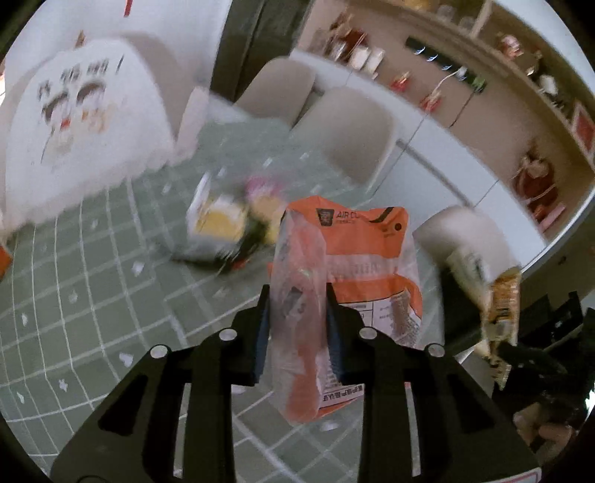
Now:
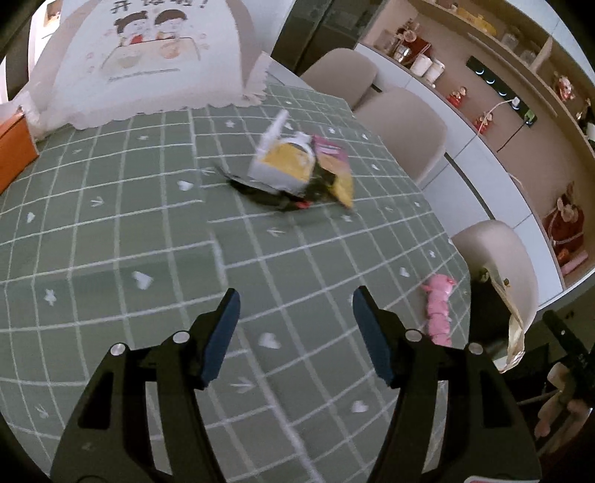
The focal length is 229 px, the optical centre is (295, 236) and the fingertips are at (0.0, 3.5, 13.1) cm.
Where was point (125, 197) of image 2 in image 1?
[93, 289]
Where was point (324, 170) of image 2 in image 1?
[257, 218]
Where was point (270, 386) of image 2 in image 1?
[244, 423]
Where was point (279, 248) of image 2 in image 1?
[227, 307]
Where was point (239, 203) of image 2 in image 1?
[187, 273]
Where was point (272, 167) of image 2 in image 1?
[205, 235]
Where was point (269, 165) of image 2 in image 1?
[202, 234]
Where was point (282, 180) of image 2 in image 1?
[217, 244]
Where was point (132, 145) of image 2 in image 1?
[86, 233]
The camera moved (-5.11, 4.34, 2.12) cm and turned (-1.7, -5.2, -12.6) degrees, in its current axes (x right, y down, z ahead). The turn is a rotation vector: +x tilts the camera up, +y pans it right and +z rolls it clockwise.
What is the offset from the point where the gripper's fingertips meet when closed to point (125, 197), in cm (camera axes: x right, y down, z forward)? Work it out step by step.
Same point in image 1: (93, 289)
Lens distortion: too large to triangulate
Depth by eye ≈ 17.7 cm
Right of the camera ≈ -16.7 cm
Down from the camera ≈ -3.9 cm
From the fingertips = (right, down, depth) - fingertips = (-16.7, -3.9, 17.7) - (0.0, 3.5, 13.1) = (-16.7, -7.4, 4.6) cm
Would the fingertips close on that exact spot? no
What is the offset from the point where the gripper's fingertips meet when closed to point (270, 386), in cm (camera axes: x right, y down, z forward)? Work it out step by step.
Same point in image 1: (244, 423)
Lens distortion: too large to triangulate
Depth by eye ≈ 14.9 cm
Right of the camera ≈ -1.9 cm
Down from the camera ≈ 11.6 cm
From the fingertips = (right, down, depth) - fingertips = (-1.9, 11.6, 14.9) - (0.0, 3.5, 13.1) = (-1.9, 8.1, 1.8) cm
Would the fingertips close on that exact spot? no
